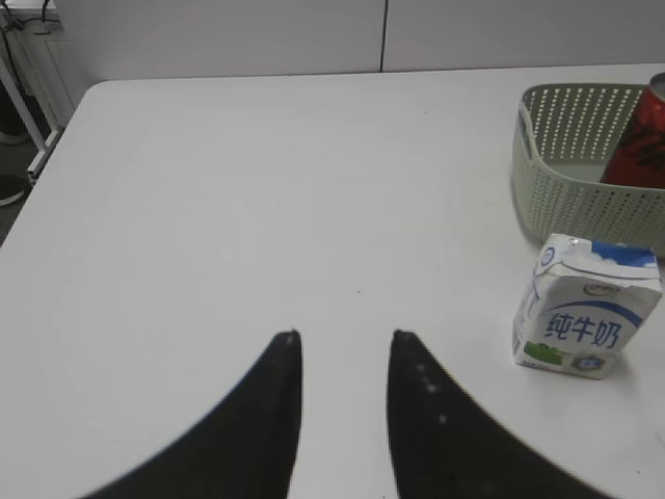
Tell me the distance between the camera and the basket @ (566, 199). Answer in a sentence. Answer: The depth is 40.6 centimetres.
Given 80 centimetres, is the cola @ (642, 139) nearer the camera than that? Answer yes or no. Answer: yes
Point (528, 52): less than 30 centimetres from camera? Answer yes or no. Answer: no
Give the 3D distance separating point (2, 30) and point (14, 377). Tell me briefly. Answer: Estimated: 69.6 centimetres.
